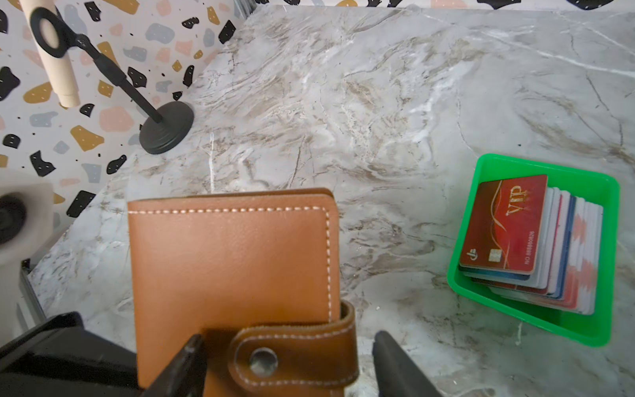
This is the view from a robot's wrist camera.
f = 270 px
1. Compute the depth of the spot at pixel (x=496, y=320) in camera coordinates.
0.244 metres
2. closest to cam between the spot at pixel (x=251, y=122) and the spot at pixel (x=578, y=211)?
the spot at pixel (x=578, y=211)
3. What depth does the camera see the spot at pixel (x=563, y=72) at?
0.343 metres
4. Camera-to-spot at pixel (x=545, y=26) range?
0.381 metres
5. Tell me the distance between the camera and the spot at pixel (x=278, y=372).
0.085 metres
